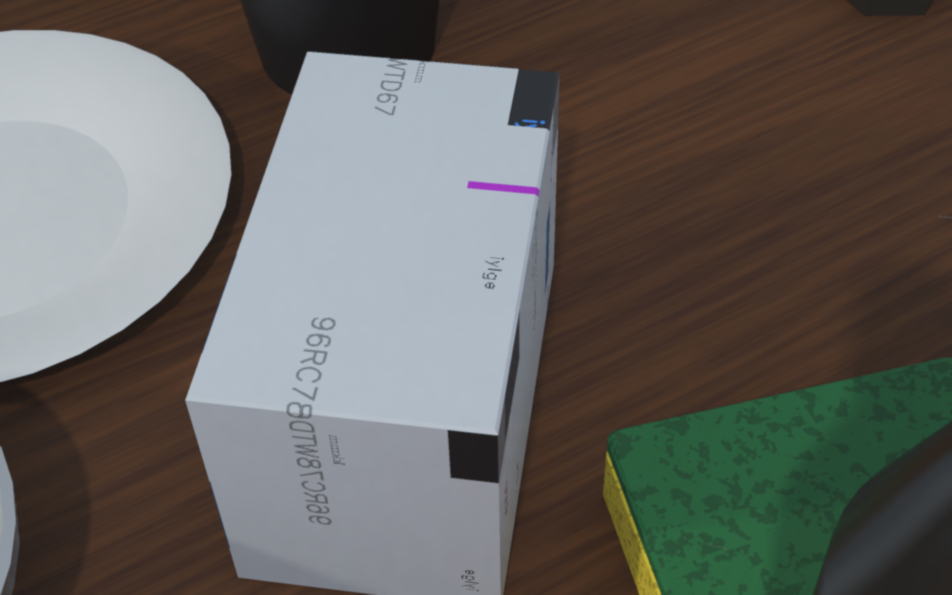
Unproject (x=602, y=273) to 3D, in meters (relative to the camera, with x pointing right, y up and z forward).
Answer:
(0.039, 0.008, 0.440)

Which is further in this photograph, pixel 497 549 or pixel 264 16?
pixel 264 16

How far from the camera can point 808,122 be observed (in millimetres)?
482

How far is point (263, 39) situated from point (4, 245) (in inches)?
4.35

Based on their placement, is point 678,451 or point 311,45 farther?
point 311,45

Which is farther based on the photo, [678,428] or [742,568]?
[678,428]

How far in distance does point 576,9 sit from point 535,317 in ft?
0.601

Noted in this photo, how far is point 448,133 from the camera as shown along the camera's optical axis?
36.6cm

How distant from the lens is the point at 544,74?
1.247ft

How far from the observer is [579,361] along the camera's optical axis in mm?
417

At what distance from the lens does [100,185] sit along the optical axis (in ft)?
1.522

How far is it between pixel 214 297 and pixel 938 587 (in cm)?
28.8

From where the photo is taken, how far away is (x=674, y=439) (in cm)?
36.4

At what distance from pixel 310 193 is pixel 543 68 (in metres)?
0.174

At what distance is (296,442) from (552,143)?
0.116 meters

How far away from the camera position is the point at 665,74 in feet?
1.641

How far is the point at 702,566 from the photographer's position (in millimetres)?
340

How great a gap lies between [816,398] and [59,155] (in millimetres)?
262

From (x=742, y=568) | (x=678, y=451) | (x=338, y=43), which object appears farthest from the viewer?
(x=338, y=43)

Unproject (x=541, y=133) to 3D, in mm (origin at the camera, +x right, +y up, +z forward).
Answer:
(17, 42, 365)

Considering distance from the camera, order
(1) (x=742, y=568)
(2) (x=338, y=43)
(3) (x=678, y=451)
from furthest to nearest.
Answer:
(2) (x=338, y=43), (3) (x=678, y=451), (1) (x=742, y=568)

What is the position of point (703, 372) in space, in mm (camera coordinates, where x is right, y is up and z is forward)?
(67, -22, 414)

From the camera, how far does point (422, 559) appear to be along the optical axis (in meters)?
0.350
